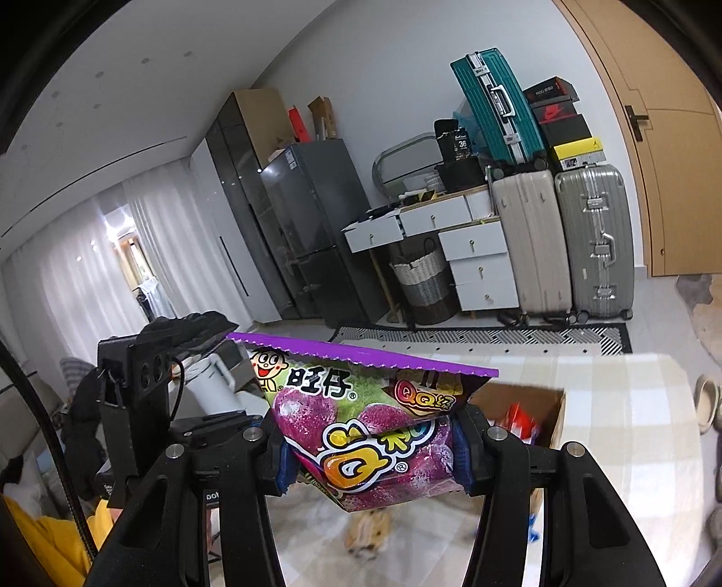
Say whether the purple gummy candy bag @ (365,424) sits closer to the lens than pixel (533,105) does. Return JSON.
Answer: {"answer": true}
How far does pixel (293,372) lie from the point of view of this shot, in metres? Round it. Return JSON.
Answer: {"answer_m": 0.1}
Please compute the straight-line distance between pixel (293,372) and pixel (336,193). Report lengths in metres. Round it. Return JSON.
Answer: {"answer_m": 2.3}
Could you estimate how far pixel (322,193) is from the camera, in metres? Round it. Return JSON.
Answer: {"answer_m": 2.1}
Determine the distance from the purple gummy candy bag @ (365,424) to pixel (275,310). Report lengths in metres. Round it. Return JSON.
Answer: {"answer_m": 3.5}
